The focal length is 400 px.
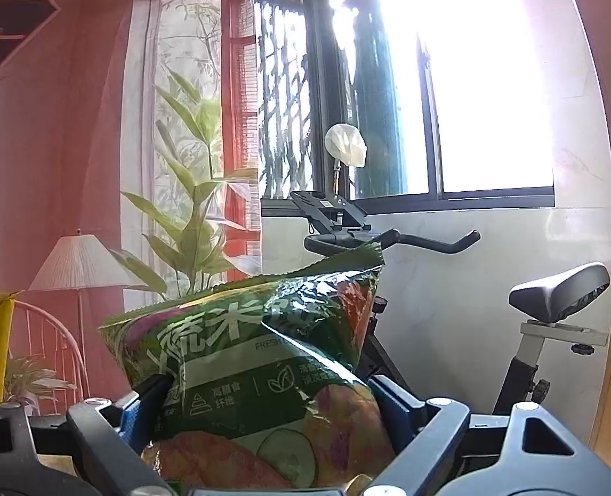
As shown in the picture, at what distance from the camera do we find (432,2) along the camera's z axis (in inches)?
50.69

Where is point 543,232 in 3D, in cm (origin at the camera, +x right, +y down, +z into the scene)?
(63.8, -5.6, 92.7)

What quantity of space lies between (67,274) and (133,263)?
0.154 m

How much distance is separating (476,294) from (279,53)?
1297mm

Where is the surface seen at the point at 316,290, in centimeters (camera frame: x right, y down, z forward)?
(0.4, 1.4, 13.6)

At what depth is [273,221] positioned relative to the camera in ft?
4.786

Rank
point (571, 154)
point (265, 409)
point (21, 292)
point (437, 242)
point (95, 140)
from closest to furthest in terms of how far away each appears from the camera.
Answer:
point (265, 409) → point (21, 292) → point (95, 140) → point (571, 154) → point (437, 242)

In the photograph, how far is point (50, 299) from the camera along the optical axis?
71.7 centimetres

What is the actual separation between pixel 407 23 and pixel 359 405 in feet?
5.608

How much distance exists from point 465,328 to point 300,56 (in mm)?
1370

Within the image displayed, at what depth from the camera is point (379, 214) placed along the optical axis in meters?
1.413

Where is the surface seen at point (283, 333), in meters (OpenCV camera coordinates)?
(-0.007, 0.026, 0.121)

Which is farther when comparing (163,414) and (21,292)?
(21,292)

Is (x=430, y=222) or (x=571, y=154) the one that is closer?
(x=571, y=154)

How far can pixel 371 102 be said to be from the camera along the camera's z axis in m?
1.656

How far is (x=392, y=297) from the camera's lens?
4.485ft

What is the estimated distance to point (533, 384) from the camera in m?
0.708

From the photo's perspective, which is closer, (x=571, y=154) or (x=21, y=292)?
(x=21, y=292)

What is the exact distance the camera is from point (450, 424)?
0.079 metres

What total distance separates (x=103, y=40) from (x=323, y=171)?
1.111 meters

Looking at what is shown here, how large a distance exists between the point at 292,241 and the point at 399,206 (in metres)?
0.424

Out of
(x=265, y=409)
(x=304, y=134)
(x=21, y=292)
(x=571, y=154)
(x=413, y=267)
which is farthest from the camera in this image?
(x=304, y=134)

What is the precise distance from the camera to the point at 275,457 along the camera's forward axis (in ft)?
0.329
